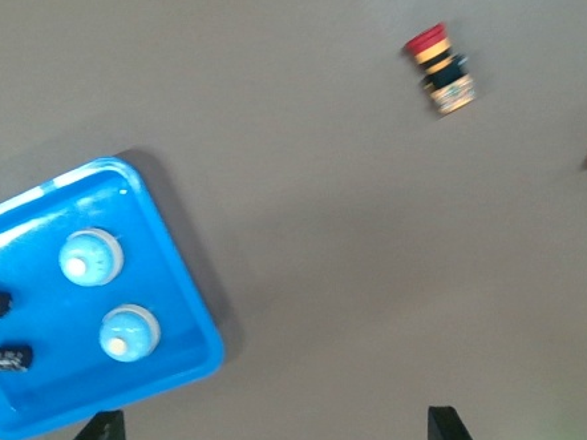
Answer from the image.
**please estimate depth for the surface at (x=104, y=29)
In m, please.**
Approximately 0.529 m

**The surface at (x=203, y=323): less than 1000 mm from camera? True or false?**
True

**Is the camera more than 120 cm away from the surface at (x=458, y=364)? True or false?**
False

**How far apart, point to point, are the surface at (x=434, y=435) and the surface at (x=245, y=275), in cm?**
Approximately 44.4 cm

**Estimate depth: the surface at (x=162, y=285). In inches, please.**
Approximately 23.0 in

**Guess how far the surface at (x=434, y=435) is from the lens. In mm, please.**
Approximately 138 mm

